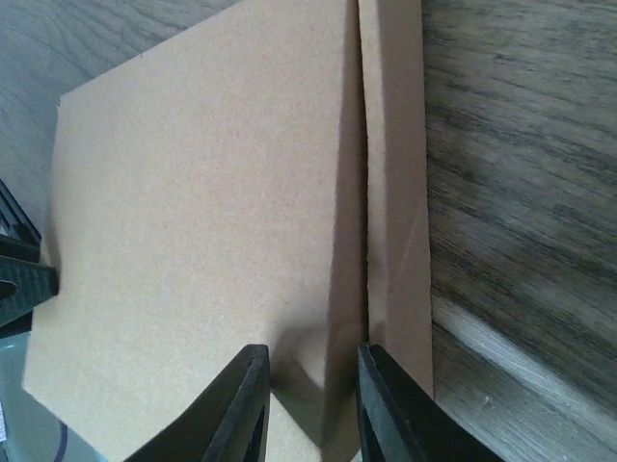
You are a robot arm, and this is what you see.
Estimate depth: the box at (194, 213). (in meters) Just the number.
0.125
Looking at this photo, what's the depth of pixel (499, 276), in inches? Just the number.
4.1
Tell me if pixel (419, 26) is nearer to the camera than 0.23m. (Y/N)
Y
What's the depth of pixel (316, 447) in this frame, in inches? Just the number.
3.4
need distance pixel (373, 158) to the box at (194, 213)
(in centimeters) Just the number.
6.3
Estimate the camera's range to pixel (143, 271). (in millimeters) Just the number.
142
